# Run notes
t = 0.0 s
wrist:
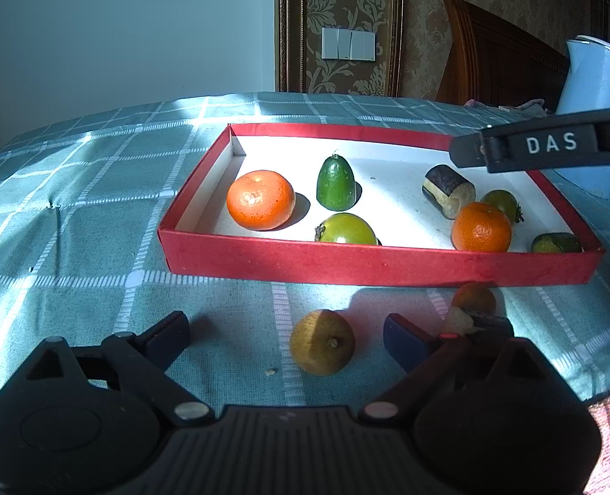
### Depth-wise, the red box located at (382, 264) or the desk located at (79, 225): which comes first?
The red box.

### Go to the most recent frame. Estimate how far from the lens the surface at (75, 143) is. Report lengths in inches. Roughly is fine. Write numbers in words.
Fifteen inches.

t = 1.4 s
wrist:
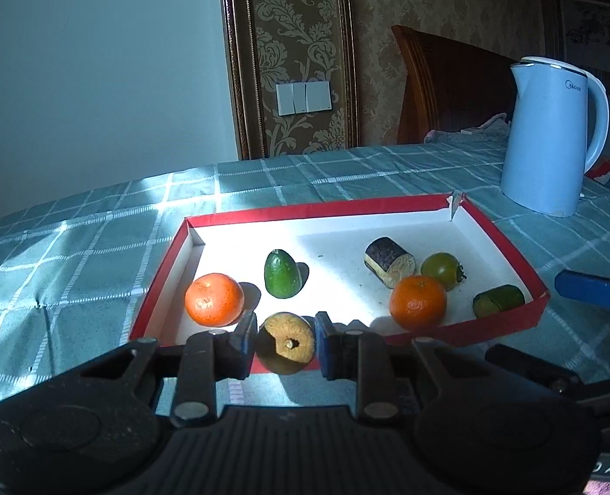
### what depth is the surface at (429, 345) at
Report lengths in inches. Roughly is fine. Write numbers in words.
Four inches.

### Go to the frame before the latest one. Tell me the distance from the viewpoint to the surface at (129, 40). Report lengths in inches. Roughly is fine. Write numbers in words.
Twenty-three inches.

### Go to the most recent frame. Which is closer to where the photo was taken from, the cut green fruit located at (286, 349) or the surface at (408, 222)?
The cut green fruit located at (286, 349).

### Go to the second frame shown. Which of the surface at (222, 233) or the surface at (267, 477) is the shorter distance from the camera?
The surface at (267, 477).

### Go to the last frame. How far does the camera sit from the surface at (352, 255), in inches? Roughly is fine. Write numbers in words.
Thirteen inches.

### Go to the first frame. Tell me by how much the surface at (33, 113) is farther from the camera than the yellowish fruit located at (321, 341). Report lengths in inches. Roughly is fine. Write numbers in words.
Seventeen inches.

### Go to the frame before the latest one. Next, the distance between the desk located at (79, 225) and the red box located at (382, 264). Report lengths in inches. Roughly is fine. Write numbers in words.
Nine inches.

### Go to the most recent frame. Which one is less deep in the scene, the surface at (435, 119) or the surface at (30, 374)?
The surface at (30, 374).

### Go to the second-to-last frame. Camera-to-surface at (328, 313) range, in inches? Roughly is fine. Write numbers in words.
Six inches.

